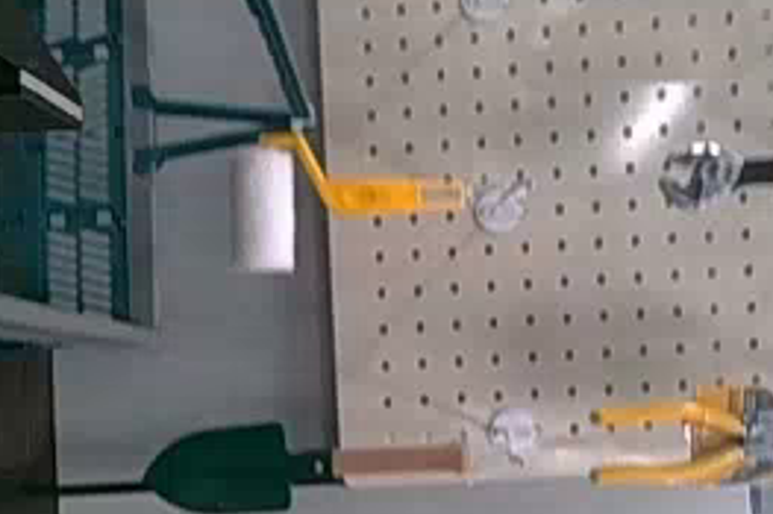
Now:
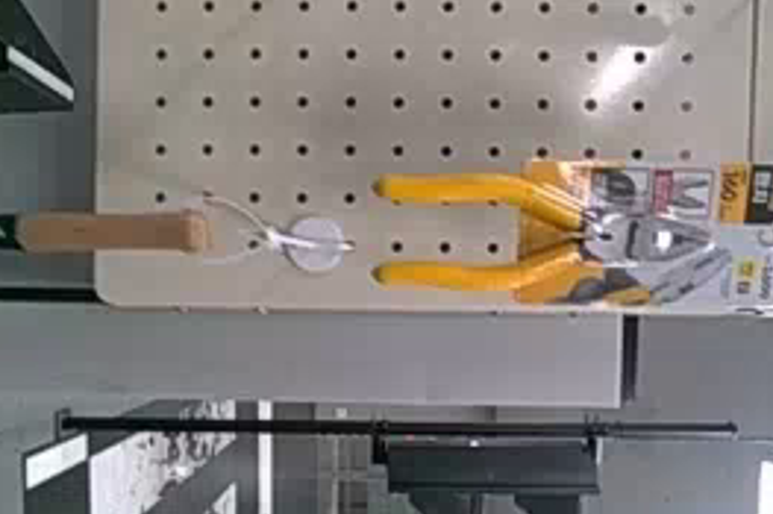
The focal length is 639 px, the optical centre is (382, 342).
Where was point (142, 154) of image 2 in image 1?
[372, 369]
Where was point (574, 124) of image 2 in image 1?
[704, 327]
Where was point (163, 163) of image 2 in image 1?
[388, 376]
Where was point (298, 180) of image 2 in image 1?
[494, 383]
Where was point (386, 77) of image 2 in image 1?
[556, 302]
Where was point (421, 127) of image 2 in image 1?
[586, 338]
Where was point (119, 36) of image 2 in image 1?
[348, 281]
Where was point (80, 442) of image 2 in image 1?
out of view
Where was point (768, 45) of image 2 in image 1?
out of view
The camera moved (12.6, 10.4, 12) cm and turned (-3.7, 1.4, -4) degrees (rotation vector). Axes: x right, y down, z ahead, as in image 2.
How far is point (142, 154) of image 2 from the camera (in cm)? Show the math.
Same point in image 1: (372, 369)
Lens distortion: small
With the camera's turn undone = (372, 369) rotated by (3.7, -1.4, 4) degrees = (356, 326)
Parallax in x = 356 - 142 = 214 px
Pixels from centre = 356 - 382 = -26 px
Depth = (focal length × move right - pixels from centre × move ahead) / parallax = (639 × 12.6 - (-26) × 12) / 214 = (8051.4 - (-312)) / 214 = 8363.4 / 214 = 39.1 cm
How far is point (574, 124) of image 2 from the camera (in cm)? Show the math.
Same point in image 1: (704, 327)
Lens distortion: small
With the camera's turn undone = (704, 327) rotated by (3.7, -1.4, 4) degrees = (687, 308)
Parallax in y = 308 - 124 = 184 px
Pixels from centre = 308 - 342 = -34 px
Depth = (focal length × move down - pixels from centre × move ahead) / parallax = (639 × 10.4 - (-34) × 12) / 184 = (6645.6 - (-408)) / 184 = 7053.6 / 184 = 38.3 cm
